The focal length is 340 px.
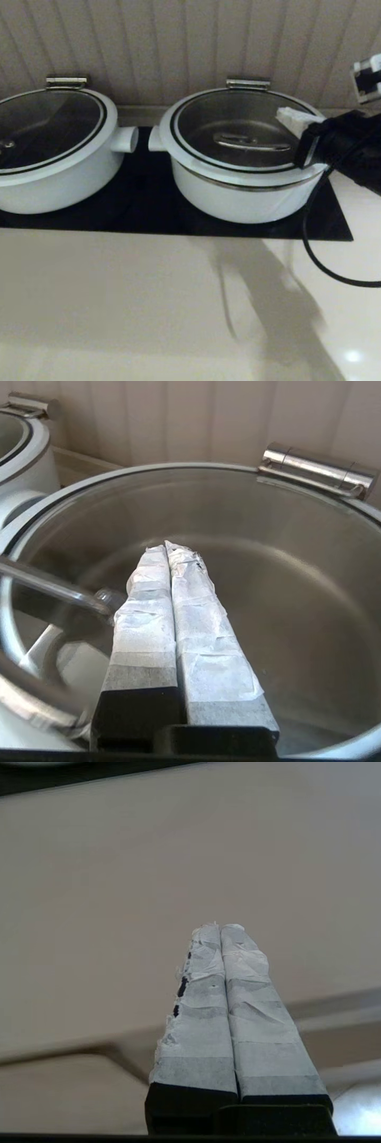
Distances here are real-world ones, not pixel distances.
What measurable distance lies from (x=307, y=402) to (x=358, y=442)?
0.069 metres

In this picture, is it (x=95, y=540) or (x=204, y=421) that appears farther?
(x=204, y=421)

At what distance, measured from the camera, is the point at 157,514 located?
1.251 ft

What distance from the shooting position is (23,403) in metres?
0.513

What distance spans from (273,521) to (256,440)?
13.0 cm

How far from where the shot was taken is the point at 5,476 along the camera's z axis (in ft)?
1.234

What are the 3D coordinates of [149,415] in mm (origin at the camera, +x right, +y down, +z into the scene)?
(-63, -233, 502)

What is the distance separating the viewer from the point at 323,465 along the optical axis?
358mm

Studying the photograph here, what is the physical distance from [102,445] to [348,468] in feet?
1.340

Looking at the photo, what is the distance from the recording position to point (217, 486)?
1.239 ft

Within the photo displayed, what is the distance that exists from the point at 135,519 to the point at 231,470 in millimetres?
116

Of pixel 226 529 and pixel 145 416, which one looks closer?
pixel 226 529

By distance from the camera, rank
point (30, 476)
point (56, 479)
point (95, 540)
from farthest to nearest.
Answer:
point (56, 479)
point (30, 476)
point (95, 540)

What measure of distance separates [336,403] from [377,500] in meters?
0.114

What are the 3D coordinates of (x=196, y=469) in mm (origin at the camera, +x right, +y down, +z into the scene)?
(4, -111, 374)

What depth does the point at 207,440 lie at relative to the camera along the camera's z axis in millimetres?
473

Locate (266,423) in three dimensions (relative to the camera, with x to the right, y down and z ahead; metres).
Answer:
(0.088, -0.176, 0.420)

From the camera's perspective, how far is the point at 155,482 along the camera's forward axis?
1.205 feet

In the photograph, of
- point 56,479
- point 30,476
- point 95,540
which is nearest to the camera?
point 95,540

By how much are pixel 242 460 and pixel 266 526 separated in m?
0.131

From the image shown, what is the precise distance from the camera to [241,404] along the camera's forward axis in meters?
0.424

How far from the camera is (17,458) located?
1.316 feet

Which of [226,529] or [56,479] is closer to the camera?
[226,529]
